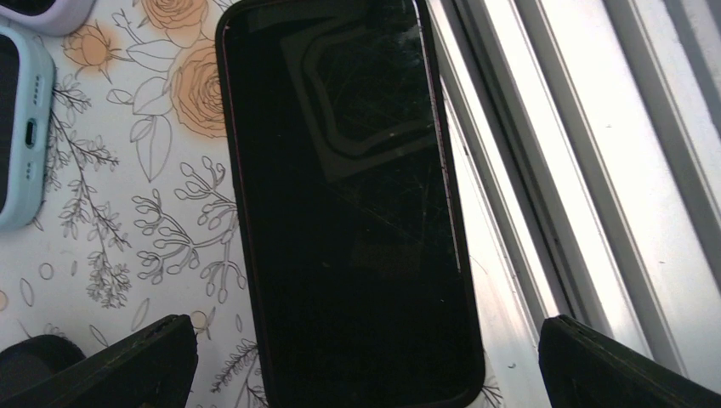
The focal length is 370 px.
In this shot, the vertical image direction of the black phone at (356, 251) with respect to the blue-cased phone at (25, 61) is down.
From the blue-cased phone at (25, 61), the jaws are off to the right as seen in the photo.
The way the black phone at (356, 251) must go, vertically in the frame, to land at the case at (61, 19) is up.
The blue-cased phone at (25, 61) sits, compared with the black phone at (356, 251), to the left in the photo.
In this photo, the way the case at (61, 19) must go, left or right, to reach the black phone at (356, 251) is right.
